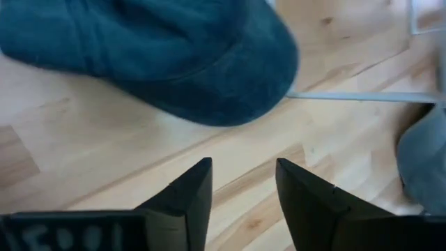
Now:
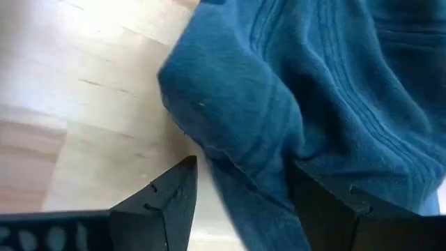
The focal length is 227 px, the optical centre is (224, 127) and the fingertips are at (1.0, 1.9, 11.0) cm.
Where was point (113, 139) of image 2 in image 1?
[39, 111]
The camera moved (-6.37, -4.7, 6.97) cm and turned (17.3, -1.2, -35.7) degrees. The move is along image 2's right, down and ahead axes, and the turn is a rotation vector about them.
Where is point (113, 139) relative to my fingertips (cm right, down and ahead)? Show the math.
In image 1: (39, 111)
Lens distortion: small
With the camera's turn undone = (39, 111) rotated by (-17.3, 1.2, 35.7) degrees = (76, 77)
Disparity in y = 77 - 139 = -62 px
Pixels from centre = 77 - 127 = -50 px
Depth = (focal length × move down - pixels from centre × move ahead) / disparity = (227 × (-4.7) - (-50) × 6.97) / (-62) = (-1066.9 - (-348.5)) / (-62) = -718.4 / (-62) = 11.6 cm
Right of the camera = (x - centre x) × depth / focal length = (113 - 224) × 11.6 / 227 = -5.7 cm
Down from the camera = (y - centre y) × depth / focal length = (139 - 127) × 11.6 / 227 = 0.6 cm
Offset = (right, down, depth) - fingertips = (-5.7, 0.6, 11.6) - (1.0, 1.9, 11.0) = (-6.7, -1.3, 0.6) cm
Would the fingertips close on that exact spot? no
